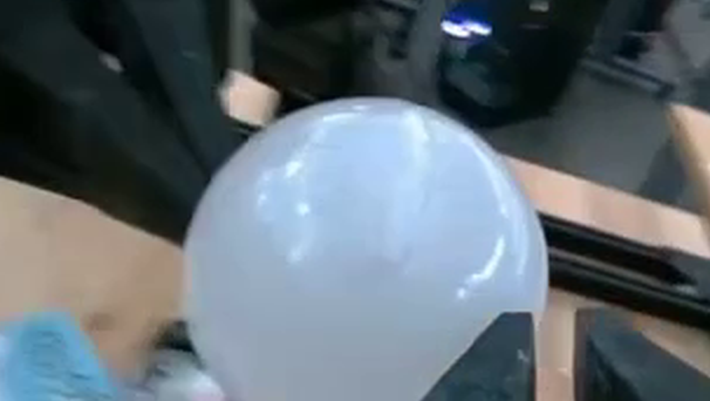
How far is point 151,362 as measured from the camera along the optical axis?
42.4cm

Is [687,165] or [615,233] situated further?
[687,165]

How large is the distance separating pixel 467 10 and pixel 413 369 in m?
2.18

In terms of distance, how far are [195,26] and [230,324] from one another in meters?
0.07

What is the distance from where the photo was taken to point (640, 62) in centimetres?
288.1

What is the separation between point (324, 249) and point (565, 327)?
1.460 ft

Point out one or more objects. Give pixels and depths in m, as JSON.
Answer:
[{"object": "bulb", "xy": [362, 263], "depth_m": 0.132}]

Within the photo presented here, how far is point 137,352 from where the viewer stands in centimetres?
43.6

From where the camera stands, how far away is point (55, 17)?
0.547 ft

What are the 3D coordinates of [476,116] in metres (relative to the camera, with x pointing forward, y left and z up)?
(2.261, -0.369, 0.253)

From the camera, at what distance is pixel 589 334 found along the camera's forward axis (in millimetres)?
91

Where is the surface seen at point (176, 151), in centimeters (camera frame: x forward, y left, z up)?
(16.2, 3.5, 1.0)

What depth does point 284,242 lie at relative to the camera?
134mm

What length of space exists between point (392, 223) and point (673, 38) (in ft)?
10.85

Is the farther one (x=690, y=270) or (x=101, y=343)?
(x=690, y=270)

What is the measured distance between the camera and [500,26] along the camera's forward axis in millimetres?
2167

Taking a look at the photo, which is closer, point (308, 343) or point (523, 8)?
point (308, 343)

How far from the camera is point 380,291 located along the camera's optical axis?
0.429 ft
